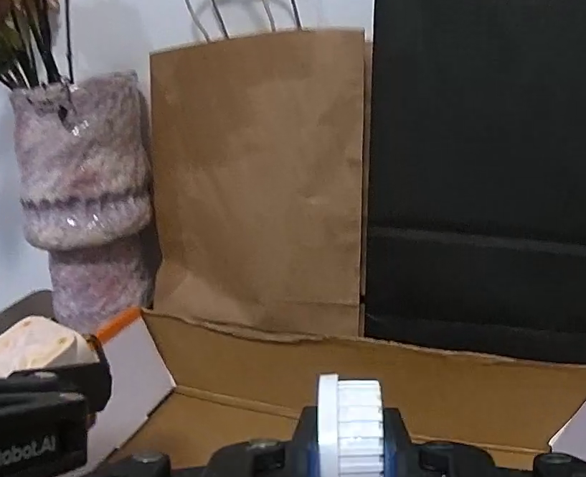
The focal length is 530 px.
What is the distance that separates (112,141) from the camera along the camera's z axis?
45.5 centimetres

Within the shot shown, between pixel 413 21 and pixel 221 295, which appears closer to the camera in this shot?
pixel 413 21

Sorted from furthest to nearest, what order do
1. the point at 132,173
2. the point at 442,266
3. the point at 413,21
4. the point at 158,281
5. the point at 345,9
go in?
the point at 158,281, the point at 132,173, the point at 345,9, the point at 442,266, the point at 413,21

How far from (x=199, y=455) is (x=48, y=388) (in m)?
0.23

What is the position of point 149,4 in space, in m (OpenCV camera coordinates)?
(-0.151, -0.241, 0.500)

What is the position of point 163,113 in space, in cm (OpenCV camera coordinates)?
(-12.2, -11.7, 48.2)

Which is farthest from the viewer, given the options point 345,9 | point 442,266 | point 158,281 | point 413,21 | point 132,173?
point 158,281

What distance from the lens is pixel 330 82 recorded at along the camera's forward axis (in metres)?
0.41

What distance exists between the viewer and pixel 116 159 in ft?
1.51

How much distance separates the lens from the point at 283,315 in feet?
1.46

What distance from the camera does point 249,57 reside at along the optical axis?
1.391ft

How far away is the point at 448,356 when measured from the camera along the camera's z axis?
1.022ft

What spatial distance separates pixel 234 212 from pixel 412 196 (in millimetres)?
162

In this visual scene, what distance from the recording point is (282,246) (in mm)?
436

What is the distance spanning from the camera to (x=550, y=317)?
340 mm

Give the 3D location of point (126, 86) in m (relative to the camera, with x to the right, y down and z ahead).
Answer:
(-0.153, -0.140, 0.459)

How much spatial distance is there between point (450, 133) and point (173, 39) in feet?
1.02

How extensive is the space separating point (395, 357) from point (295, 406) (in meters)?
0.09

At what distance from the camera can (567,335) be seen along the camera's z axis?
338 millimetres

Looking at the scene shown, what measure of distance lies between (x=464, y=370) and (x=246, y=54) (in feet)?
0.98

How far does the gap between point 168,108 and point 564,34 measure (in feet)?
1.12

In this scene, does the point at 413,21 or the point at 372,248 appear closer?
the point at 413,21

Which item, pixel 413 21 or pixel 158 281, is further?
pixel 158 281
